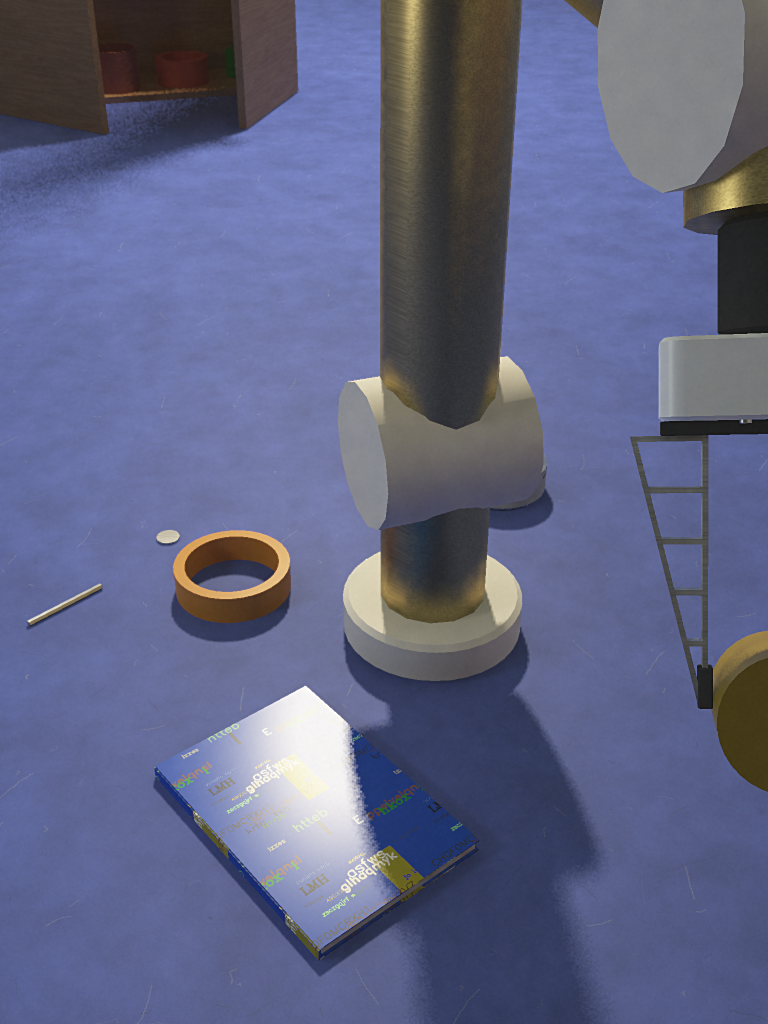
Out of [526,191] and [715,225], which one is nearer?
[715,225]

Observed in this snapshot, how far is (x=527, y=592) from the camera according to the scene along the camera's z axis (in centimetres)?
95.1

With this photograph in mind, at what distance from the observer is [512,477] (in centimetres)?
79.7

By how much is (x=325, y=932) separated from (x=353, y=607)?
26.9cm

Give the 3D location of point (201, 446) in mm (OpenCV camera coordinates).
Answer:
(-179, -64, 1144)

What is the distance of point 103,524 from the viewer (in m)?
1.031

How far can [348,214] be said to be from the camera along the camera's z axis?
1.698 meters

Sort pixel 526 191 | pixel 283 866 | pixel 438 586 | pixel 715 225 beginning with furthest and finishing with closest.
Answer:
pixel 526 191 → pixel 438 586 → pixel 283 866 → pixel 715 225

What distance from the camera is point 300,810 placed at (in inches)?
29.35

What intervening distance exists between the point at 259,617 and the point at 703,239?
99.4 cm

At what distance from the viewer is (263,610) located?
3.024 ft

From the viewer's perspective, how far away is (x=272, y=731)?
0.804m

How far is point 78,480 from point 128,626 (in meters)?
0.231

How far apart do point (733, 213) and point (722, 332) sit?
4.8cm

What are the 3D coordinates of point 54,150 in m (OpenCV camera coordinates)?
(-0.551, -0.604, 1.954)

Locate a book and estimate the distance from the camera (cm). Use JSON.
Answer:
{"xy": [315, 818], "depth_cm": 74.0}

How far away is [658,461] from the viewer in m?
1.123

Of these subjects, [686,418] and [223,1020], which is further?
[223,1020]
